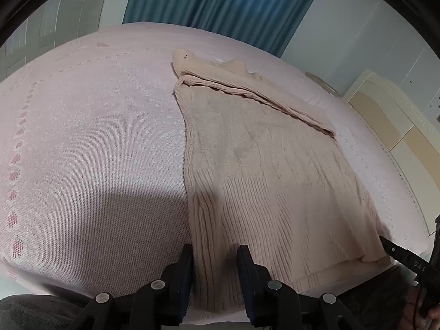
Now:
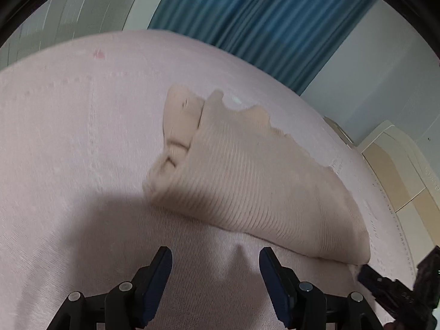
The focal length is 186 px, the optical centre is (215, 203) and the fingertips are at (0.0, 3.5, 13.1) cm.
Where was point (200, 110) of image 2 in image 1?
[196, 59]
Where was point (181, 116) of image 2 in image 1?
[185, 62]
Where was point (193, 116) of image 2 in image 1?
[195, 61]
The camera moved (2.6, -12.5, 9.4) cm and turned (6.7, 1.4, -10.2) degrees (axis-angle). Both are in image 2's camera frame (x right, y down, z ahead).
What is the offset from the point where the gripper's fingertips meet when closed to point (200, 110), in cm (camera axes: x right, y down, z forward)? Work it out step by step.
Same point in image 1: (196, 59)
Lens distortion: too large to triangulate
Depth by eye ≈ 20.8 cm
Right of the camera ≈ -1.9 cm
Down from the camera ≈ -11.4 cm
From the fingertips = (right, down, depth) - fingertips = (-1.9, -11.4, 20.8) - (0.0, 3.5, 13.1) = (-1.9, -14.9, 7.7) cm
Between the fingers? no
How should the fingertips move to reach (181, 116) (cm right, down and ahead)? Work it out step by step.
Same point in image 1: (185, 62)
Lens distortion: too large to triangulate
Depth by eye ≈ 18.9 cm
Right of the camera ≈ -3.8 cm
Down from the camera ≈ -9.6 cm
From the fingertips = (right, down, depth) - fingertips = (-3.8, -9.6, 18.9) - (0.0, 3.5, 13.1) = (-3.8, -13.1, 5.8) cm
Between the fingers? no
